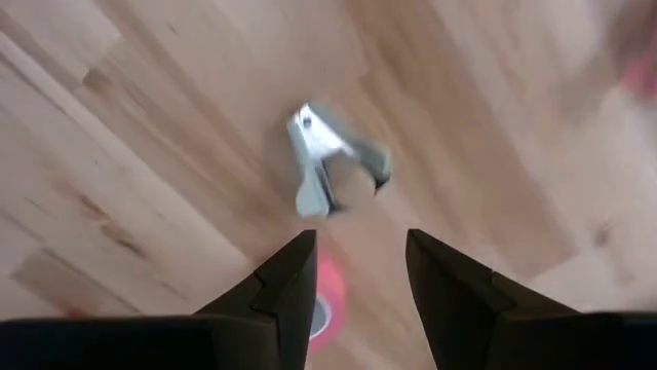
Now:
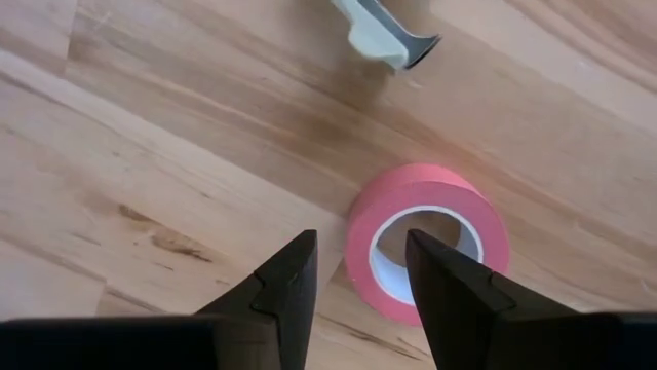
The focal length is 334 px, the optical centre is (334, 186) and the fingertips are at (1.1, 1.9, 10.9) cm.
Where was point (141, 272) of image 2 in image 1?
[80, 246]
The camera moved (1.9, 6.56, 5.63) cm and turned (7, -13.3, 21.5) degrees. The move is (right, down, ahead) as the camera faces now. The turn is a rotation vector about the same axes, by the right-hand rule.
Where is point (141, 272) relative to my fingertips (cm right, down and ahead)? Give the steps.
In image 1: (80, 246)
Lens distortion: small
Corrected for the turn = (80, 246) rotated by (-7, 13.3, -21.5) degrees = (218, 347)
Disparity in x = 218 - 141 = 77 px
Pixels from centre = 218 - 334 = -116 px
Depth = (focal length * move right - pixels from centre * move ahead) / disparity = (334 * 1.9 - (-116) * 5.63) / 77 = (634.6 - (-653.08)) / 77 = 1287.68 / 77 = 16.7 cm
Right of the camera = (x - centre x) * depth / focal length = (141 - 334) * 16.7 / 334 = -9.7 cm
Down from the camera = (y - centre y) * depth / focal length = (272 - 186) * 16.7 / 334 = 4.3 cm
From the fingertips = (right, down, depth) - fingertips = (-9.7, 4.3, 16.7) - (1.1, 1.9, 10.9) = (-10.8, 2.4, 5.8) cm
Would the fingertips close on that exact spot? no
